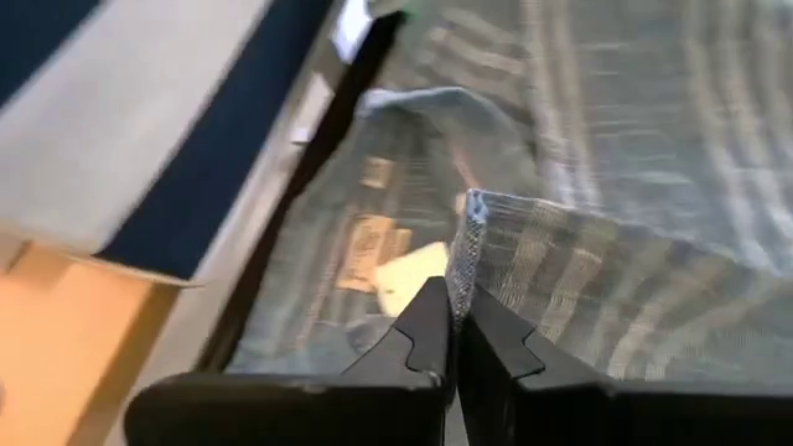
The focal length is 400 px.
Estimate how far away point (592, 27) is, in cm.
23.9
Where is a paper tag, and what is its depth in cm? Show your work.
Position in the image: (373, 224)
Edges: (353, 289), (375, 216)
Size in the image = √((375 − 353)² + (289 − 216)²) = 76 px
Actual size ≈ 5.1 cm
Distance from the camera = focal length × actual size / size in the image = 400 × 5.1 / 76 = 26.8 cm
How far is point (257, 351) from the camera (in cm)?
25.2
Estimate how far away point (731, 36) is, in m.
0.22
